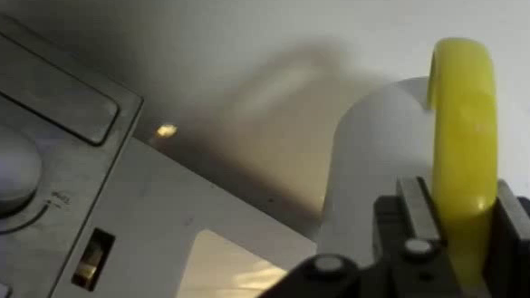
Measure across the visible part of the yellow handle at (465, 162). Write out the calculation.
Real size ≈ 1.6 cm
Endpoints: (433, 164), (497, 161)
Apparent size = sqrt((497 - 433)^2 + (164 - 161)^2) = 64 px
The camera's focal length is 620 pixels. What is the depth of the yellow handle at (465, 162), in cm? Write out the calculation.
Distance = focal length * real size / apparent size = 620 * 1.6 / 64 = 15.5 cm
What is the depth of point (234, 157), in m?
0.329
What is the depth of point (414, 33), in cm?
26.3
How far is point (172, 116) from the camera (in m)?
0.312
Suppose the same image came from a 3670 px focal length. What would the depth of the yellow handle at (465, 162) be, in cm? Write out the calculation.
Distance = focal length * real size / apparent size = 3670 * 1.6 / 64 = 91.8 cm
